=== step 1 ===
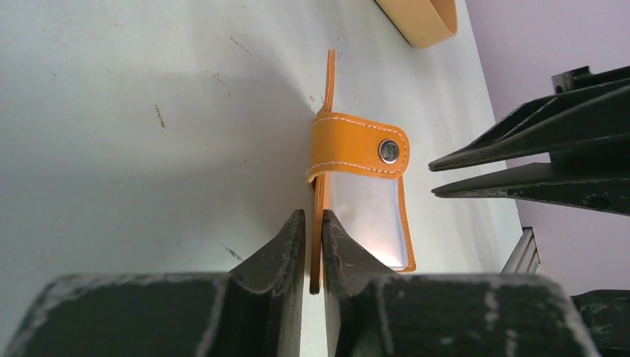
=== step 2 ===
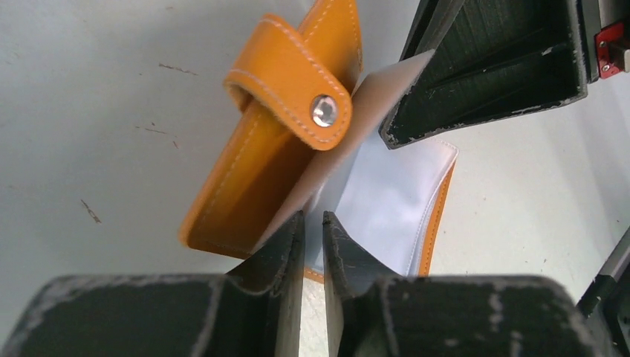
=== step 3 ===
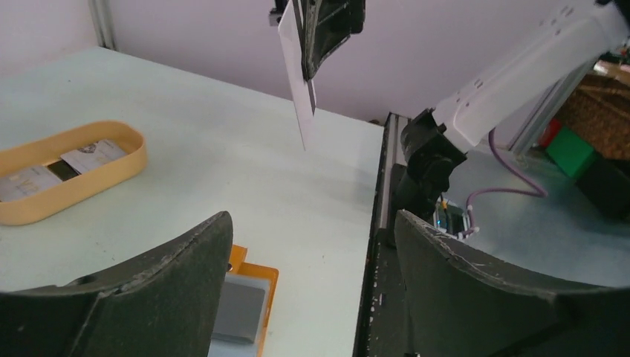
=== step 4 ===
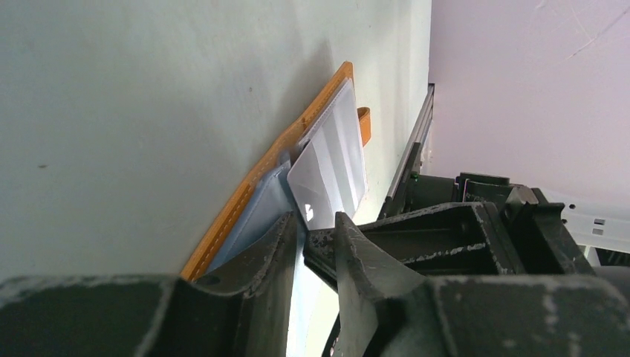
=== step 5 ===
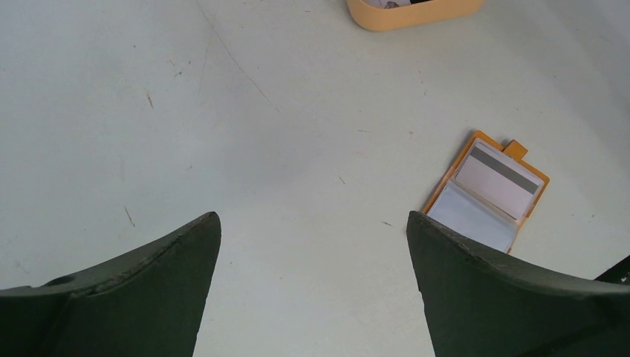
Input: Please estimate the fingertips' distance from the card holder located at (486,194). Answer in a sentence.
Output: It measures 12 in.
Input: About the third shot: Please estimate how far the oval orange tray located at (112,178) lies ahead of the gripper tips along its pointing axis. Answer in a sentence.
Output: I'd say 7 in.
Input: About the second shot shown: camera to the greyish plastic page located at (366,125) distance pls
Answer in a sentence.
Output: It's 4 in away.
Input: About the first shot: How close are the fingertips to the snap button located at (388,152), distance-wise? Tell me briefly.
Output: About 2 in.
